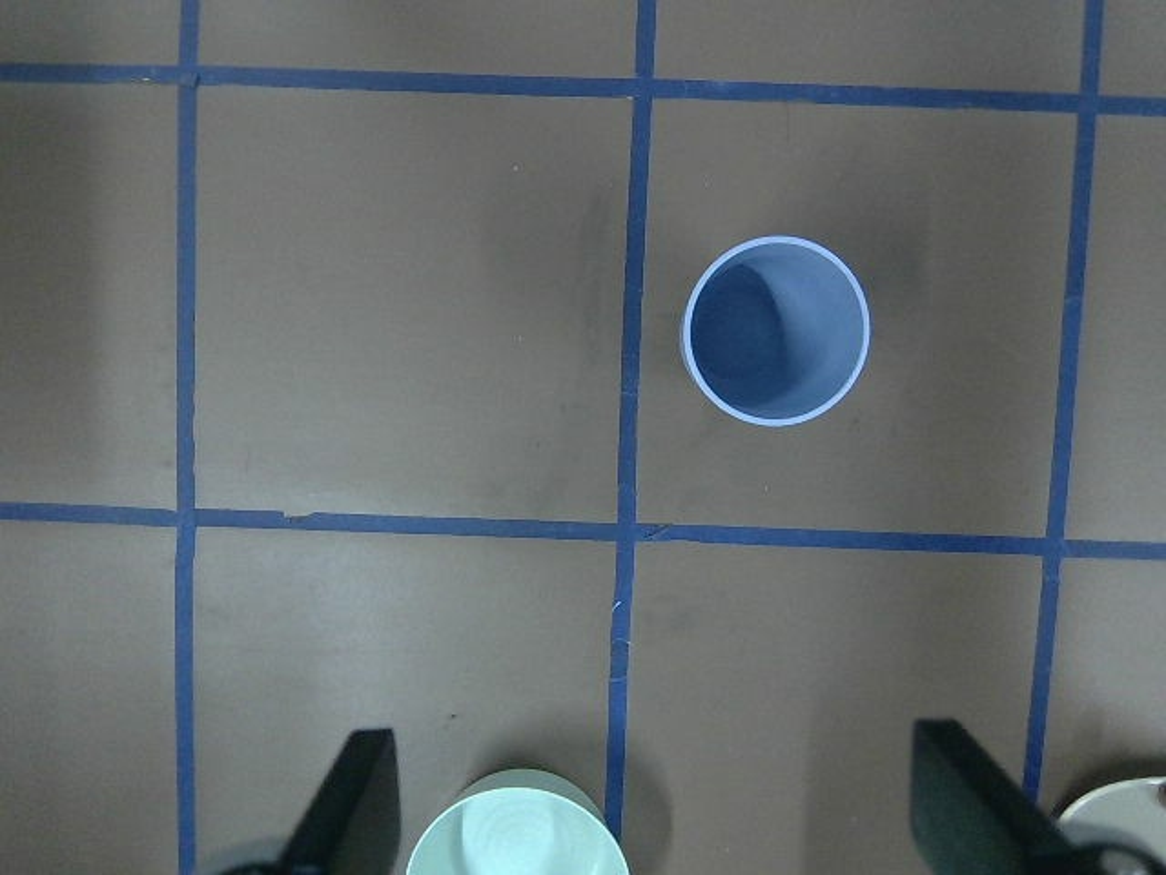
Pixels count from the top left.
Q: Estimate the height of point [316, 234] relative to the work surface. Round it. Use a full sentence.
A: Point [316, 234] is 0 centimeters above the work surface.
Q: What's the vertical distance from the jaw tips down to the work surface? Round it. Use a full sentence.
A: The tool tip's height over the work surface is 31 centimeters.
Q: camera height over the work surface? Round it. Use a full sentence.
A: The camera is 46 centimeters above the work surface.
